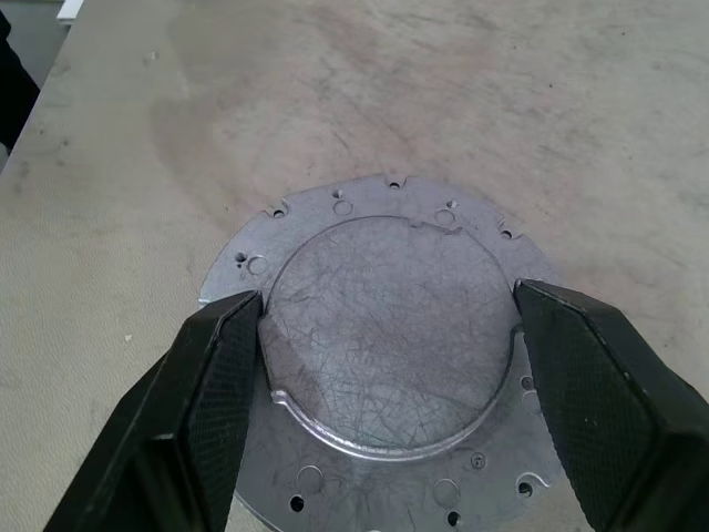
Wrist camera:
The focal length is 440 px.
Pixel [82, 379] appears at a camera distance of 5.7 inches.
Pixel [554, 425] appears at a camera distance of 3.2 inches.
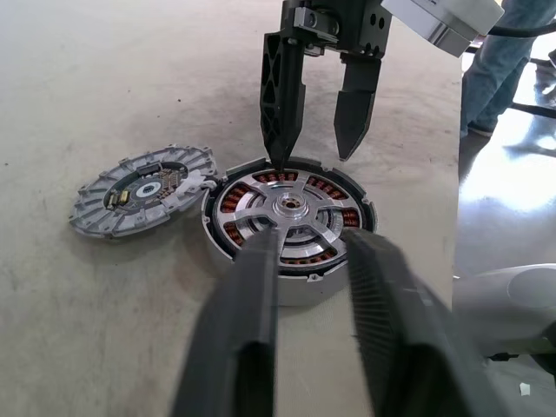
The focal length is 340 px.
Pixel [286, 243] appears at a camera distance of 6.7 inches.
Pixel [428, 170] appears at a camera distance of 10.0 inches.
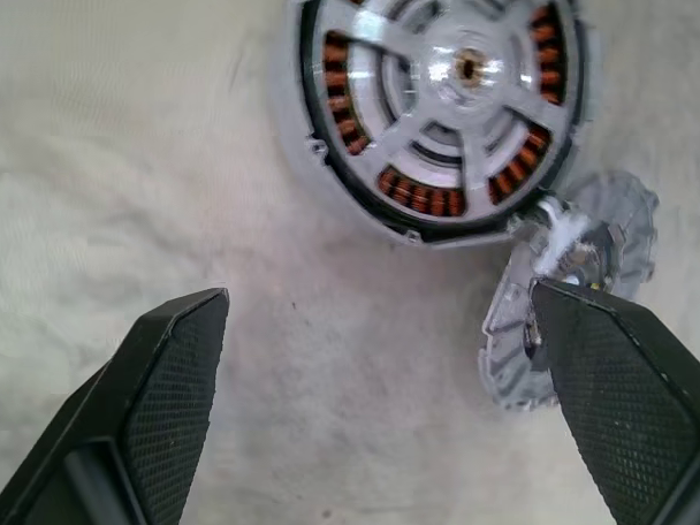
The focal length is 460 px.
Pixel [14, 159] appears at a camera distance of 4.2 inches.
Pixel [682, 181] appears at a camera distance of 8.1 inches.
